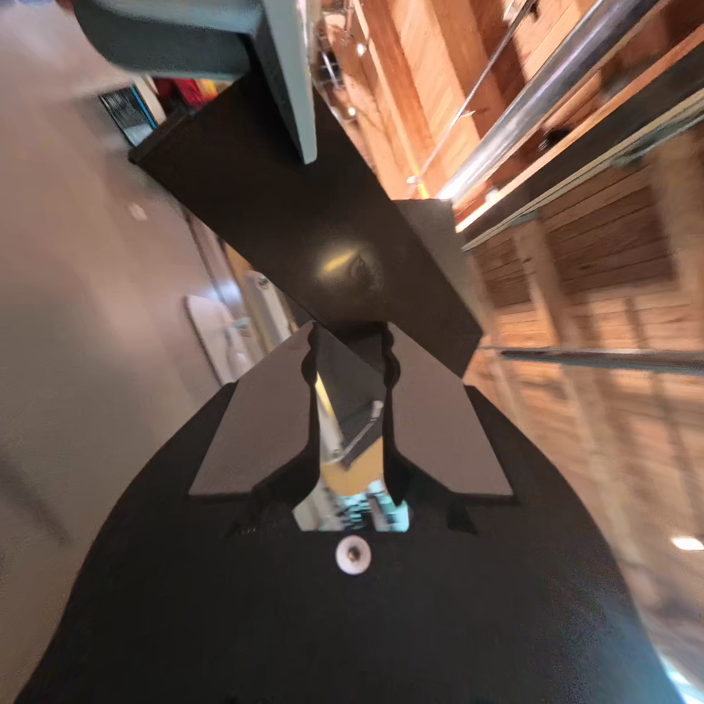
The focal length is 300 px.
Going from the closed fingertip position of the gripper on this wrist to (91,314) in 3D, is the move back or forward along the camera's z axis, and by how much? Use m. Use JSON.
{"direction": "forward", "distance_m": 0.024}

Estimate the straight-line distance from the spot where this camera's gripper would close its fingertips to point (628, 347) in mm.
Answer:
3556

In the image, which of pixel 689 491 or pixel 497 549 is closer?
pixel 497 549

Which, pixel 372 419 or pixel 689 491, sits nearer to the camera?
pixel 372 419

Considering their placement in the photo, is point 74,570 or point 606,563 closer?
point 606,563

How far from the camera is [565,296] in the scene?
3081mm

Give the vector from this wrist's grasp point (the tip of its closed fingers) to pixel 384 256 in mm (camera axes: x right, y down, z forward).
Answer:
(17, -33, -4)

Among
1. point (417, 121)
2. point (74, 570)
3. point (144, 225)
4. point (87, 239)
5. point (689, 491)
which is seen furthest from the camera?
point (417, 121)

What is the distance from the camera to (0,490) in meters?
0.100

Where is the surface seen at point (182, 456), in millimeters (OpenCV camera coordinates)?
(-40, 25, 71)

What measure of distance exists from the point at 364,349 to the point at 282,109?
103 millimetres

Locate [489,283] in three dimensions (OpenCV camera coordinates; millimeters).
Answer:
(1946, -974, 4185)

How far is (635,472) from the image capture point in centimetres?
312.0

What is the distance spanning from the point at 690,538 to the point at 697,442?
103.5 cm

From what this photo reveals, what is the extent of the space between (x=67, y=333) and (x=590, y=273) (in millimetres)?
3568

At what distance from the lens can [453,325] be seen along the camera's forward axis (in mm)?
186

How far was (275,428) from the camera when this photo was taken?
7.8cm

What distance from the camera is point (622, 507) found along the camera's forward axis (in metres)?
3.223

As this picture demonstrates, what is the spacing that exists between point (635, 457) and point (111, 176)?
4.395 metres

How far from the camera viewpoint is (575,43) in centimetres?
149.7

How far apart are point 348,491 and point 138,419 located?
239 mm

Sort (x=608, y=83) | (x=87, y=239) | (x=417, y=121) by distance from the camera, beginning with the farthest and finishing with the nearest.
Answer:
1. (x=417, y=121)
2. (x=608, y=83)
3. (x=87, y=239)

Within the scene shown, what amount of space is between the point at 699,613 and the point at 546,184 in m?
4.542

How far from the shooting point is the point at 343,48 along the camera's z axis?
4969 millimetres

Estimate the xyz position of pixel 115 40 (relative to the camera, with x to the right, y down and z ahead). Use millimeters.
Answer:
(-78, -102, 97)

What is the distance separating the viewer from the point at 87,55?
0.328 meters

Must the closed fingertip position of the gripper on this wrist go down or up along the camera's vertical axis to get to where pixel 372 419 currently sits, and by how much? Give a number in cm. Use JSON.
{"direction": "down", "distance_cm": 9.8}
